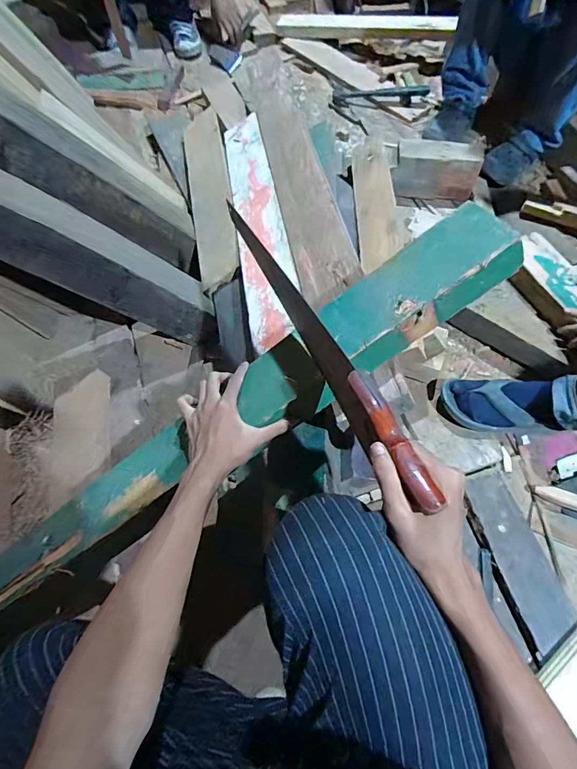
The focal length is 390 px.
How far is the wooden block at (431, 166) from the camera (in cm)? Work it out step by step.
Endpoints: (390, 170), (480, 170)
Physical span ≈ 25.2 cm
Span in the image = 480 - 390 = 90 px
Distance from the camera = focal length * physical span / span in the image = 390 * 25.2 / 90 = 109.2 cm
